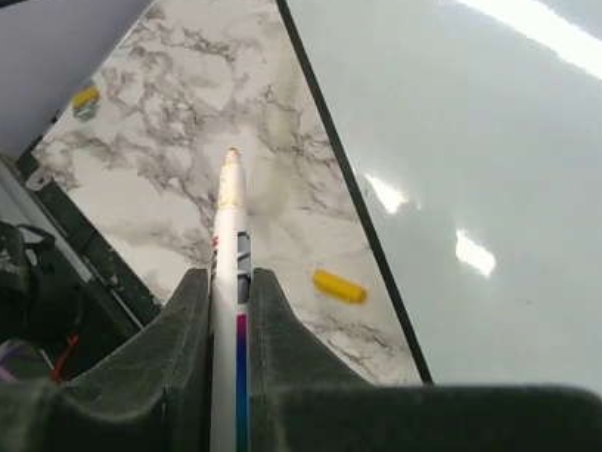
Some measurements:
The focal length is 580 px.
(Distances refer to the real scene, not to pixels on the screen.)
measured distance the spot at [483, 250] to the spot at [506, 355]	5.8 cm
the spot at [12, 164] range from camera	71.6 cm
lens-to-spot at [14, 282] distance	43.8 cm
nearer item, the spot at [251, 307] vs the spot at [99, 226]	the spot at [251, 307]
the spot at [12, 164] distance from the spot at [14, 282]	33.8 cm
